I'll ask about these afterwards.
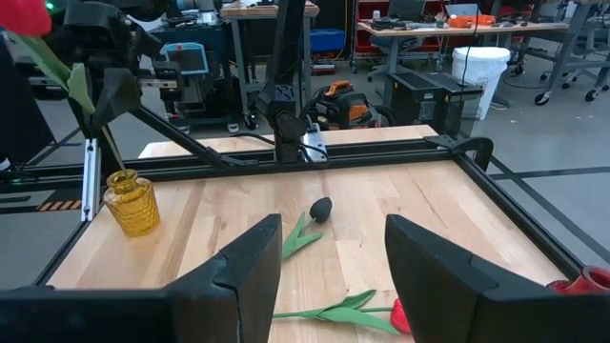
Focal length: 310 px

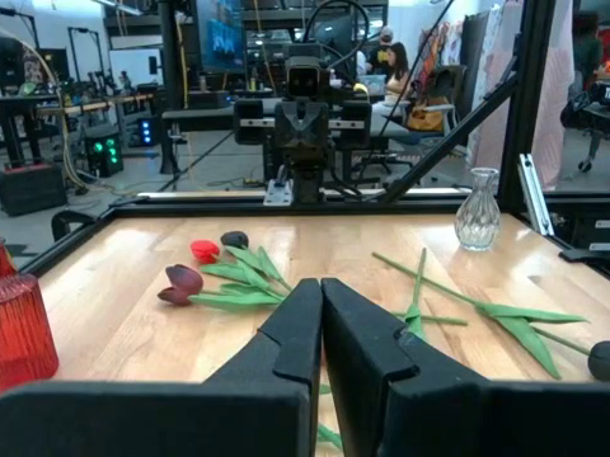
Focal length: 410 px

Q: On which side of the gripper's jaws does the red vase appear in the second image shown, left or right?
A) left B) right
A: A)
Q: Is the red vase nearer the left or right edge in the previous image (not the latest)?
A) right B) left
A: A)
